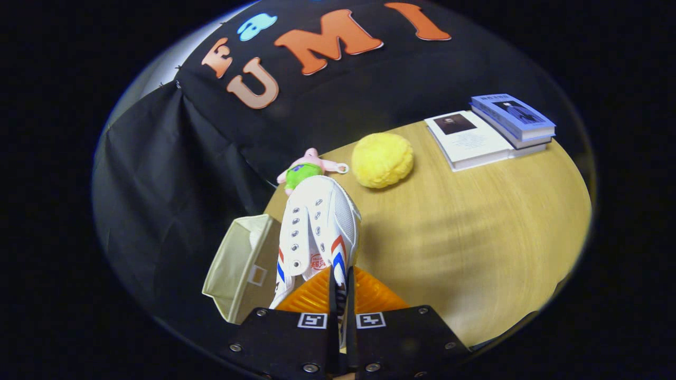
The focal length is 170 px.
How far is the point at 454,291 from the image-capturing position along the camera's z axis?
0.621ft

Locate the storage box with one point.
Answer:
(240, 269)

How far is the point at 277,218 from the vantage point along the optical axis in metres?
0.613

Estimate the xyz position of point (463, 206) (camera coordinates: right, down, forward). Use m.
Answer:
(0.235, 0.022, 0.281)

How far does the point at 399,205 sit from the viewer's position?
1.224ft

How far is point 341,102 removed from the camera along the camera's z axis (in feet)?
2.081

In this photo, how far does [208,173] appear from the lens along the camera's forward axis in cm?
81.6

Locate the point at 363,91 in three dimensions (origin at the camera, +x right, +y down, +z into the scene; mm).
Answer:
(81, -489, 573)

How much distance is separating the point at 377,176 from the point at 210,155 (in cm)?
104.3

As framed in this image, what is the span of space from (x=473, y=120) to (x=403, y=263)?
0.517 metres

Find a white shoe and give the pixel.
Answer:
(317, 232)

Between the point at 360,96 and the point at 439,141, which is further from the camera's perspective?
the point at 360,96

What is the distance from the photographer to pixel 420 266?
257 mm

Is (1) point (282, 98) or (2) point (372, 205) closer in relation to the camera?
(2) point (372, 205)

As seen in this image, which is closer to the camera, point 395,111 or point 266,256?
point 266,256

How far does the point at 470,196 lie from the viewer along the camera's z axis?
284 mm

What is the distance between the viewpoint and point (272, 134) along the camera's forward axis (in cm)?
85.2

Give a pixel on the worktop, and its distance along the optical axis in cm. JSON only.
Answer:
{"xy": [475, 221], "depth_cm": 24.7}

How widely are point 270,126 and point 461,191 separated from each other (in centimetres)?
92.0

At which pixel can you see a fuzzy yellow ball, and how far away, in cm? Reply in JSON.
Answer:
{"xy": [382, 159], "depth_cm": 36.8}

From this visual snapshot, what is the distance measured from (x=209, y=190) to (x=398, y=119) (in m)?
1.099
